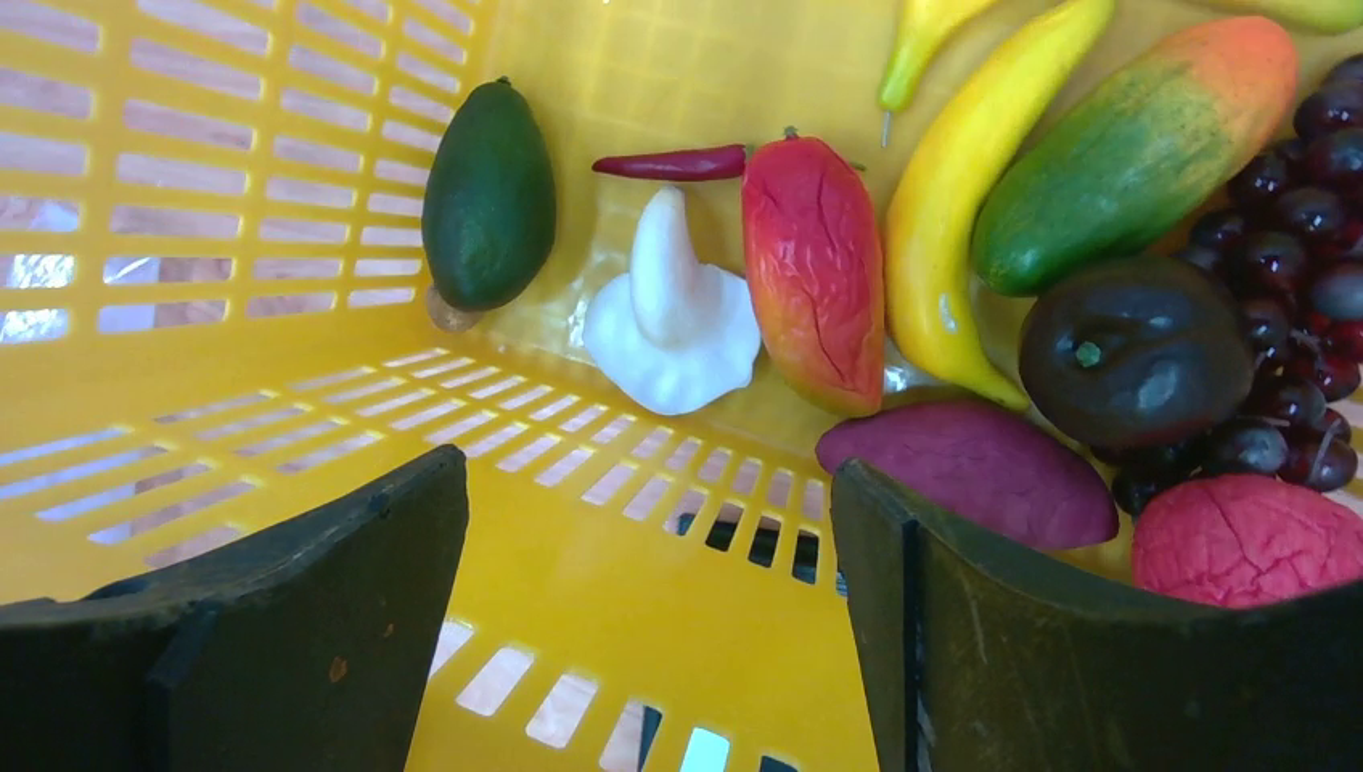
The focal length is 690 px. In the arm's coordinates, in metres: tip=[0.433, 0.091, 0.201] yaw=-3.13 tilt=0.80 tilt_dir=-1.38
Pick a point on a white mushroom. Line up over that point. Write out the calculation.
White mushroom: at (671, 322)
Spot straight below the gripper: (725, 396)
Offset right in the image ~ -0.019 m
Offset up in the image ~ 0.029 m
Image right, in the arm's axes = (cos(yaw), sin(yaw)) = (cos(-3.13), sin(-3.13)) = (-1.000, -0.012)
Image up, in the arm's axes = (-sin(yaw), cos(yaw)) = (0.012, -1.000)
Move = offset right * image right + offset up * image up = -0.019 * (-1.000, -0.012) + 0.029 * (0.012, -1.000) = (0.019, -0.029) m
New position = tip + move = (0.433, 0.091) + (0.019, -0.029) = (0.452, 0.062) m
Distance to move = sqrt(0.019**2 + (-0.029)**2) = 0.035 m
Lined up before moving (within 0.02 m)? 0.035 >= 0.02, so no
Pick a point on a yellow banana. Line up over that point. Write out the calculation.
Yellow banana: at (955, 193)
Spot straight below the gripper: (725, 396)
Offset right in the image ~ 0.083 m
Offset up in the image ~ 0.073 m
Image right, in the arm's axes = (cos(yaw), sin(yaw)) = (cos(-3.13), sin(-3.13)) = (-1.000, -0.012)
Image up, in the arm's axes = (-sin(yaw), cos(yaw)) = (0.012, -1.000)
Move = offset right * image right + offset up * image up = 0.083 * (-1.000, -0.012) + 0.073 * (0.012, -1.000) = (-0.082, -0.074) m
New position = tip + move = (0.433, 0.091) + (-0.082, -0.074) = (0.351, 0.017) m
Distance to move = sqrt((-0.082)**2 + (-0.074)**2) = 0.110 m
Lined up before moving (within 0.02 m)? 0.110 >= 0.02, so no
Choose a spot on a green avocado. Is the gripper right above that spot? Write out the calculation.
Green avocado: at (487, 193)
Spot straight below the gripper: (725, 396)
Offset right in the image ~ -0.086 m
Offset up in the image ~ 0.079 m
Image right, in the arm's axes = (cos(yaw), sin(yaw)) = (cos(-3.13), sin(-3.13)) = (-1.000, -0.012)
Image up, in the arm's axes = (-sin(yaw), cos(yaw)) = (0.012, -1.000)
Move = offset right * image right + offset up * image up = -0.086 * (-1.000, -0.012) + 0.079 * (0.012, -1.000) = (0.087, -0.078) m
New position = tip + move = (0.433, 0.091) + (0.087, -0.078) = (0.520, 0.013) m
Distance to move = sqrt(0.087**2 + (-0.078)**2) = 0.117 m
Lined up (within 0.02 m)? 0.117 >= 0.02, so no
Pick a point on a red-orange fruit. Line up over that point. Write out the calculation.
Red-orange fruit: at (815, 266)
Spot straight below the gripper: (725, 396)
Offset right in the image ~ 0.036 m
Offset up in the image ~ 0.048 m
Image right, in the arm's axes = (cos(yaw), sin(yaw)) = (cos(-3.13), sin(-3.13)) = (-1.000, -0.012)
Image up, in the arm's axes = (-sin(yaw), cos(yaw)) = (0.012, -1.000)
Move = offset right * image right + offset up * image up = 0.036 * (-1.000, -0.012) + 0.048 * (0.012, -1.000) = (-0.035, -0.048) m
New position = tip + move = (0.433, 0.091) + (-0.035, -0.048) = (0.398, 0.043) m
Distance to move = sqrt((-0.035)**2 + (-0.048)**2) = 0.059 m
Lined up before moving (within 0.02 m)? 0.059 >= 0.02, so no
